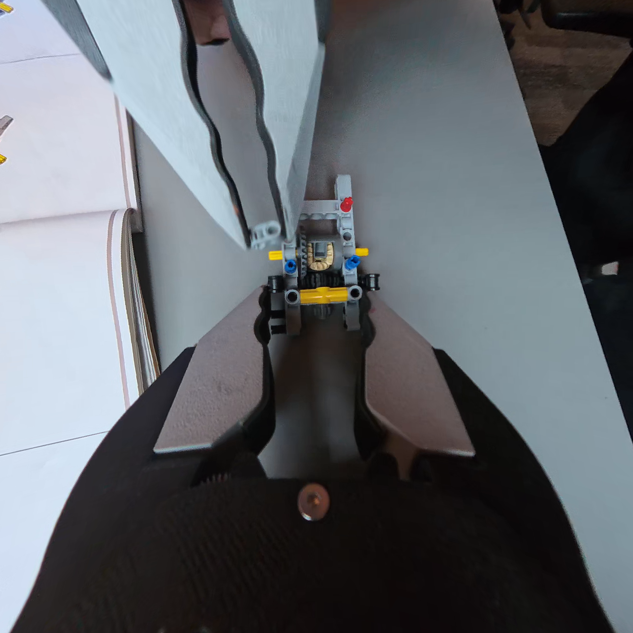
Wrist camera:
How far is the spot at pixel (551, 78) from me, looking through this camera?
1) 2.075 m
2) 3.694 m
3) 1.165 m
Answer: 3
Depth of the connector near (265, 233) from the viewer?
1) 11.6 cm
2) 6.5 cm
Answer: 1
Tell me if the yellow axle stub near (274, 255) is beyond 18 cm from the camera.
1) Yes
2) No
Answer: 2
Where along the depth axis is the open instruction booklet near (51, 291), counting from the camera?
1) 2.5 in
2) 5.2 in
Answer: 2
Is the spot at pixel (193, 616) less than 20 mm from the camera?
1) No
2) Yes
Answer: 1
